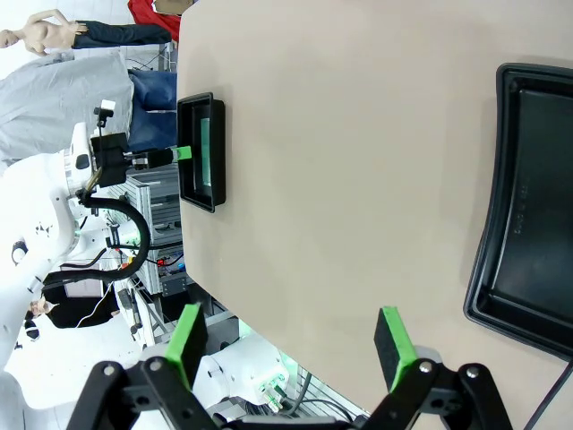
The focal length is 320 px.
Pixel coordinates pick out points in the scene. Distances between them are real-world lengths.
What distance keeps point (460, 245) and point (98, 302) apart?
113.51 inches

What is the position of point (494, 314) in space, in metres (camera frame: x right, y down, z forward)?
(0.160, 0.071, 0.202)

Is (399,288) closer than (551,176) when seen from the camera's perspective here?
No

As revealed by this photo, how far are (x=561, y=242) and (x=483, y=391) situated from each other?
0.176 metres

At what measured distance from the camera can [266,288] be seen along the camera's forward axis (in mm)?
475

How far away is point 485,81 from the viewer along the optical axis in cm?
19.8

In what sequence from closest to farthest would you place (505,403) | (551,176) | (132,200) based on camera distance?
(551,176), (505,403), (132,200)

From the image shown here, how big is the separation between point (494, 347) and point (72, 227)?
1.933ft

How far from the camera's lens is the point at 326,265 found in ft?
1.214

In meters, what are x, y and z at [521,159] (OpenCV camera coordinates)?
(0.173, -0.047, 0.187)

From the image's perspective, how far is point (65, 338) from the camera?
2585 millimetres

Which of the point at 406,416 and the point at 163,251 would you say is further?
the point at 163,251

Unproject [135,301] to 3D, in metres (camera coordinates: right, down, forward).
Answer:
(-0.938, 0.487, 1.795)

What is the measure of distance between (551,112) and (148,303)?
6.267ft

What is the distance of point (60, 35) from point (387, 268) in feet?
9.556

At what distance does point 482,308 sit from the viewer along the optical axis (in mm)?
210

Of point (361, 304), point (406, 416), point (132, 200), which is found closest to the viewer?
point (406, 416)

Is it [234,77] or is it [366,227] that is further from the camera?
[234,77]

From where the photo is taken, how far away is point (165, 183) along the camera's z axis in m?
1.659

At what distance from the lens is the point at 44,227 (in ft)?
1.308

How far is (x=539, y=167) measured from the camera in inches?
6.99

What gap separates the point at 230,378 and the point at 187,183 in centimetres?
42.4

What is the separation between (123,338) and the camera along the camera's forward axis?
3.035 metres
